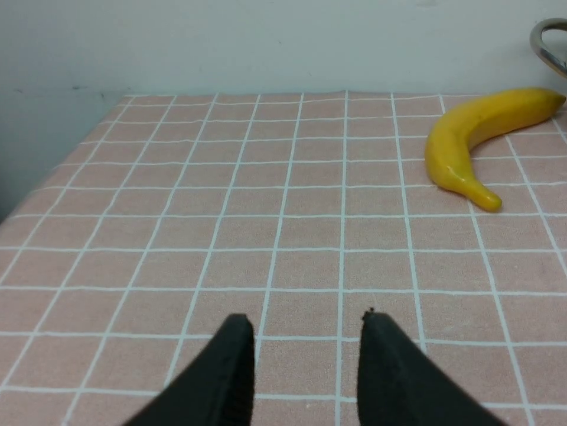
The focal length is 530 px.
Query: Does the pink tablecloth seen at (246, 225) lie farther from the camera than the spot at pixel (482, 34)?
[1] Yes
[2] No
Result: [2]
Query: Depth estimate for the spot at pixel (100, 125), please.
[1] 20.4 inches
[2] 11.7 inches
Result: [1]
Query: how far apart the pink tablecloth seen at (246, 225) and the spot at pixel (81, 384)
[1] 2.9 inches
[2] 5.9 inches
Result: [2]
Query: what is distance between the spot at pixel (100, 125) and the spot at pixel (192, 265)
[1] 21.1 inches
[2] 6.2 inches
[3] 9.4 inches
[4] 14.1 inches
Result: [3]
